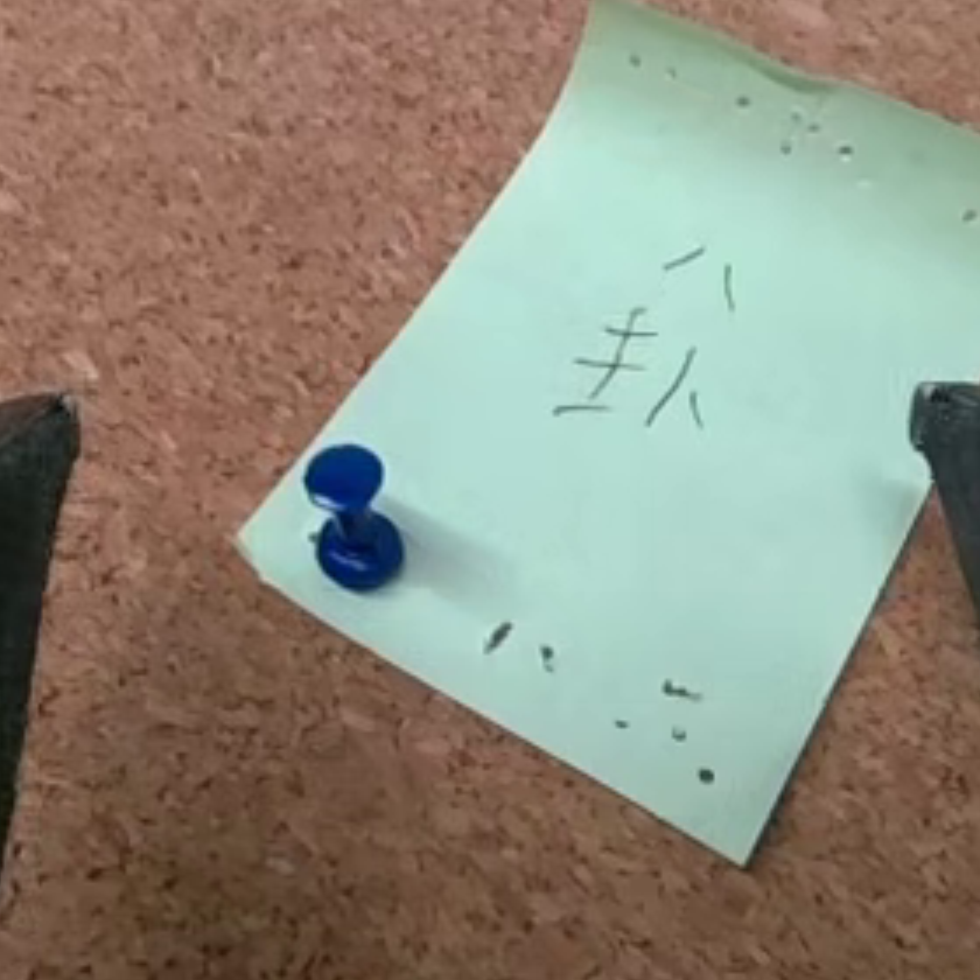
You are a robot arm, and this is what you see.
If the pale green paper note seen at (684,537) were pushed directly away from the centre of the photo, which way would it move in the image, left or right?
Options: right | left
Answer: right
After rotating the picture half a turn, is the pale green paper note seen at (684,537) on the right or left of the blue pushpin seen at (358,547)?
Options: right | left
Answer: left
